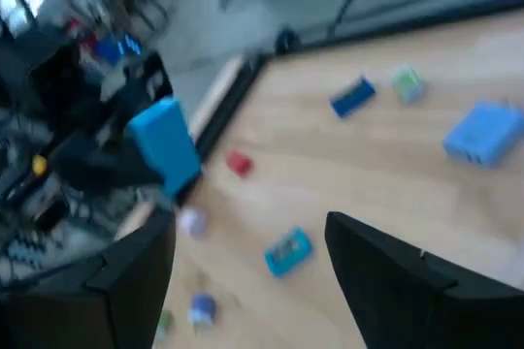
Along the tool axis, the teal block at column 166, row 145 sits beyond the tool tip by 116 mm.
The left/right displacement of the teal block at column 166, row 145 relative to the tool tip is 51 mm left.
